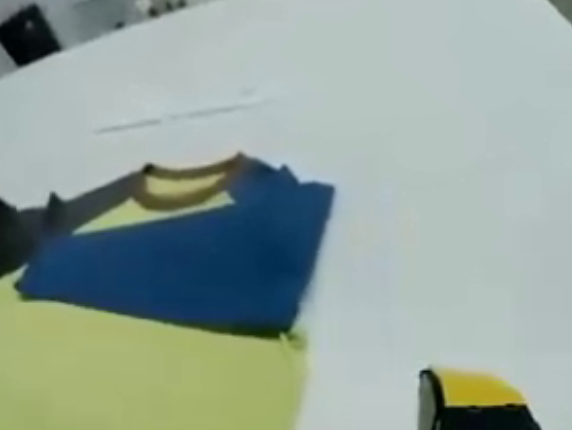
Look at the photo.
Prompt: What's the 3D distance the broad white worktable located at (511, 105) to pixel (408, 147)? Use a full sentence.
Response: distance from the broad white worktable located at (511, 105) to pixel (408, 147) is roughly 129 millimeters

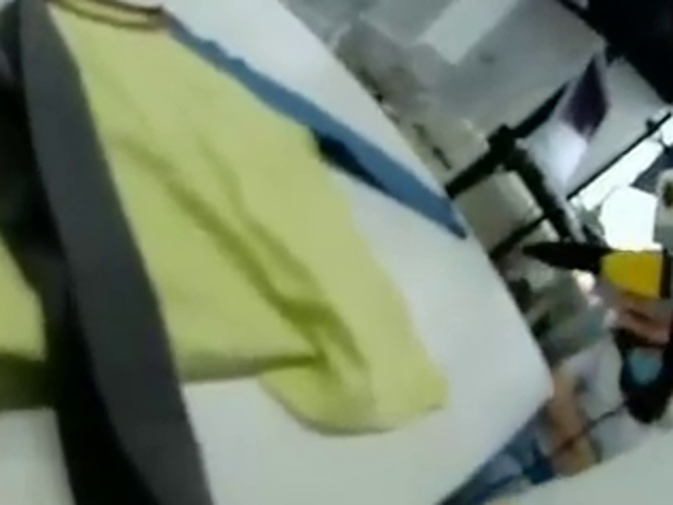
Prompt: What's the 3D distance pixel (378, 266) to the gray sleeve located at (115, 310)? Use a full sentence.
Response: distance from pixel (378, 266) to the gray sleeve located at (115, 310) is roughly 238 millimeters

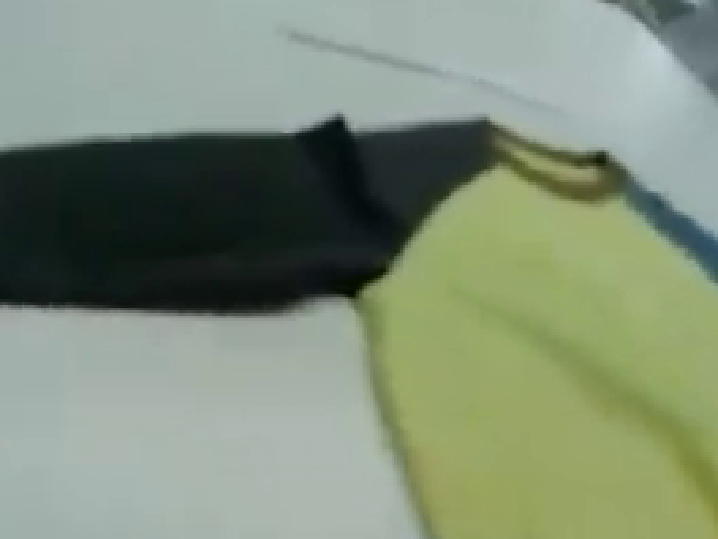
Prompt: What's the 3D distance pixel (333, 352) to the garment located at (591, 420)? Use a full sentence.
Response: distance from pixel (333, 352) to the garment located at (591, 420) is roughly 136 millimeters

